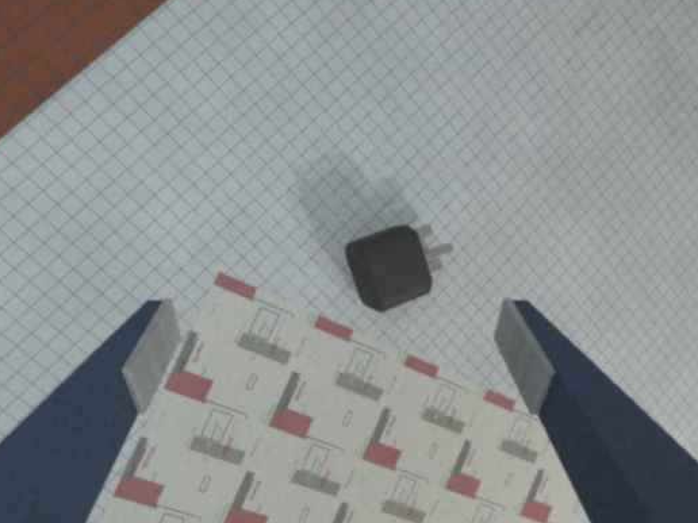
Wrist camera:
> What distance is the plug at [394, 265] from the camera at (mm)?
218
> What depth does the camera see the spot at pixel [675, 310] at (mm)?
316
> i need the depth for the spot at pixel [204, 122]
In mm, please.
220
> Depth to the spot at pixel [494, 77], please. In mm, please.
266
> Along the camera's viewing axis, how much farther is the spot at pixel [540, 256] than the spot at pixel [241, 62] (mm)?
58
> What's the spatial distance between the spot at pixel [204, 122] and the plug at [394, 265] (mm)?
127
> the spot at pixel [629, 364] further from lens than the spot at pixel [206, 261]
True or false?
True.
